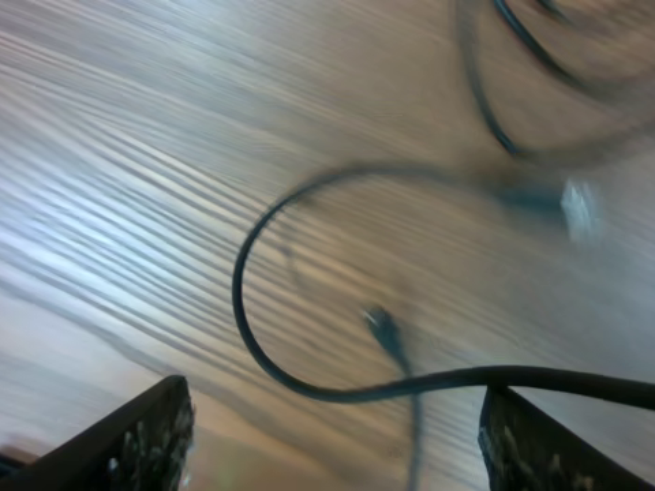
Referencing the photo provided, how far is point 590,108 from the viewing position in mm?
187

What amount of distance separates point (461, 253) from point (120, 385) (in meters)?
0.208

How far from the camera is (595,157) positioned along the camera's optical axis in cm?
19.4

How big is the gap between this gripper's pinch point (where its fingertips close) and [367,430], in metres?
0.182

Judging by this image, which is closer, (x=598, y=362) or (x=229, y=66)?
(x=229, y=66)

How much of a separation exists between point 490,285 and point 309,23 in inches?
5.85

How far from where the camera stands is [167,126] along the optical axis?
8.06 inches

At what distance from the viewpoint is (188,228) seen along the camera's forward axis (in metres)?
0.222

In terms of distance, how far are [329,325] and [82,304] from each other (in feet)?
0.443

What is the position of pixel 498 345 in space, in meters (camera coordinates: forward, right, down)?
(0.232, 0.091, 0.053)

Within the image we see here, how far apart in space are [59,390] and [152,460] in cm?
23.4

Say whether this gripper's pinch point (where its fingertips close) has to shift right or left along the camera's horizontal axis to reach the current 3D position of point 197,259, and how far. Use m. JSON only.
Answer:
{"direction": "left", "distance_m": 0.069}

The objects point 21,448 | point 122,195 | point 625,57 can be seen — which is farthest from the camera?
point 21,448

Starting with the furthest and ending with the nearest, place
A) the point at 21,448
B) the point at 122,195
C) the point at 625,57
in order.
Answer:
the point at 21,448, the point at 122,195, the point at 625,57

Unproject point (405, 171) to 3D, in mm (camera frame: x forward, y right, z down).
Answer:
(203, 36, -34)

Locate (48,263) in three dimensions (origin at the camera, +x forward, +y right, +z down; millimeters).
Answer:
(236, -147, 10)

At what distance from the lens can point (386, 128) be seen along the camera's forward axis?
0.197m

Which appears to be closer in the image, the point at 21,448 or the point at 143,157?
the point at 143,157

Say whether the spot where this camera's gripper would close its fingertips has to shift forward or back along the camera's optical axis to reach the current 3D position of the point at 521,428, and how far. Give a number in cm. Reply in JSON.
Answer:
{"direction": "back", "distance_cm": 2.1}

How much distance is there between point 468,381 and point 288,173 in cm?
14.9

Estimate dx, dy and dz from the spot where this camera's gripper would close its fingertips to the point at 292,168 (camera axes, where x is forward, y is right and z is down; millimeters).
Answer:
(112, -18, -70)

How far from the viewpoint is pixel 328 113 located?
0.647 feet

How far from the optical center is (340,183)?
20.8 centimetres

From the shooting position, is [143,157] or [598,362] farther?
[598,362]

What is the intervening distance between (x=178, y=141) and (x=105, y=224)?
0.059m

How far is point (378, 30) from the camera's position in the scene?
183 millimetres

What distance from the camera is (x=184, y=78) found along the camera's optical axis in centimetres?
19.7
